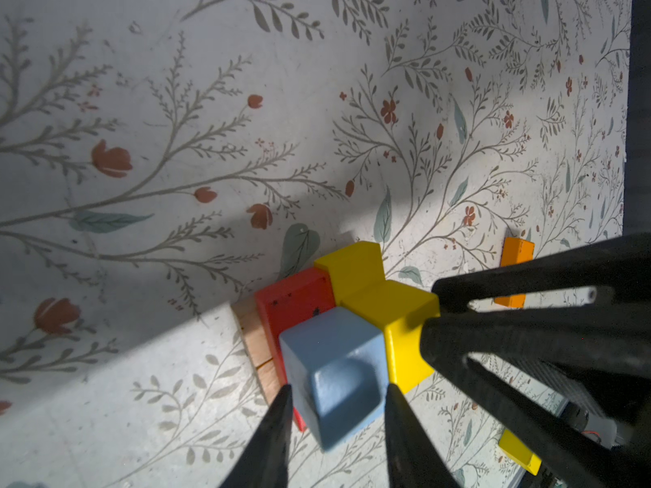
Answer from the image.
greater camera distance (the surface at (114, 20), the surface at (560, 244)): surface at (560, 244)
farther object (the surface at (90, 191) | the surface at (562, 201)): surface at (562, 201)
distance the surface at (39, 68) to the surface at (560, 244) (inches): 17
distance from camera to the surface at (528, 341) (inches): 3
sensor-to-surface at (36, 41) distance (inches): 4
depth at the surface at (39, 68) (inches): 4
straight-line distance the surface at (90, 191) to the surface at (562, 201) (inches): 16
